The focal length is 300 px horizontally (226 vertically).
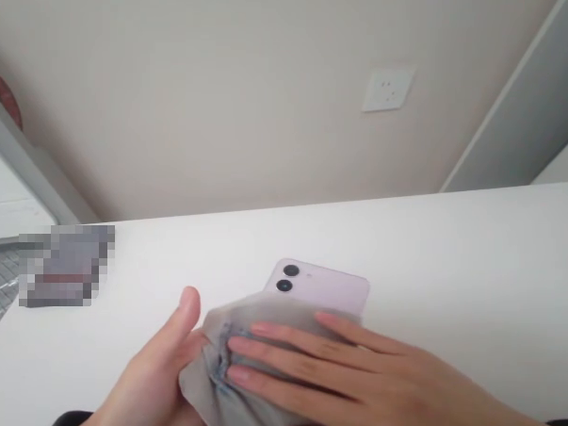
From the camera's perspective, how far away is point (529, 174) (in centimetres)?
78.7

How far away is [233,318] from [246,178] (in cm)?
66.7

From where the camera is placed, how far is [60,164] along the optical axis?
641 millimetres

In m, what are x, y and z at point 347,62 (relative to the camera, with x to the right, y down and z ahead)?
(0.116, -0.395, 0.721)

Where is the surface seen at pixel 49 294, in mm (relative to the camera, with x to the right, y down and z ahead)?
(-280, 127, 298)

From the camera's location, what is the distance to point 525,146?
0.778 m

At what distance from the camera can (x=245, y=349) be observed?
174 millimetres

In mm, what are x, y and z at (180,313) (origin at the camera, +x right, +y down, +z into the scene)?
(-57, 74, 150)

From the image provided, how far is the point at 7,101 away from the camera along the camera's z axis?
54.7 cm

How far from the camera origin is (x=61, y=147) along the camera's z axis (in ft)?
2.062

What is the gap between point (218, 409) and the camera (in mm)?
157

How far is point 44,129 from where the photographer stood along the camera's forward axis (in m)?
0.596

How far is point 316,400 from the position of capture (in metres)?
0.150
